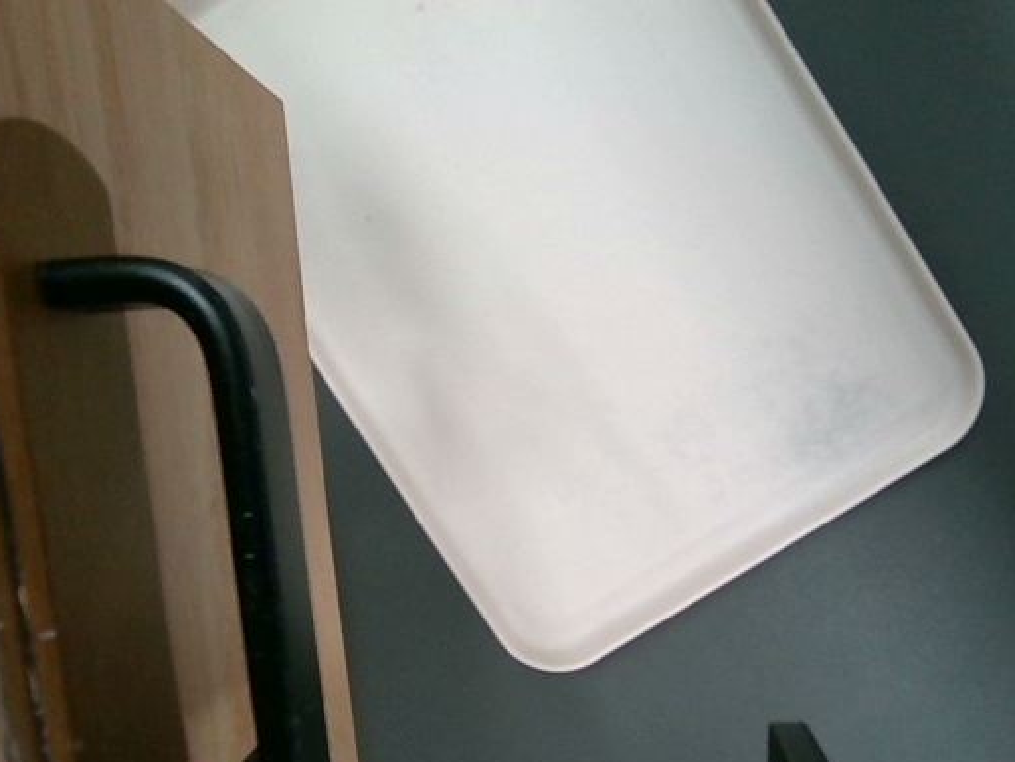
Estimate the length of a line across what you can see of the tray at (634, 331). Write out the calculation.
Real size ≈ 26.9 cm
Edges: (327, 378), (812, 83)
Apparent size = √((812 − 327)² + (378 − 83)²) = 568 px
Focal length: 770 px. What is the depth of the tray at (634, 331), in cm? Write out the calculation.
Depth = focal length × real size ÷ apparent size = 770 × 26.9 ÷ 568 = 36.5 cm
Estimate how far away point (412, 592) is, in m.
0.395
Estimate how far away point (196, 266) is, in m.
0.178
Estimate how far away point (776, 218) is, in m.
0.358
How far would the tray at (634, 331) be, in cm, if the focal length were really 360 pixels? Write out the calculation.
Depth = focal length × real size ÷ apparent size = 360 × 26.9 ÷ 568 = 17.0 cm
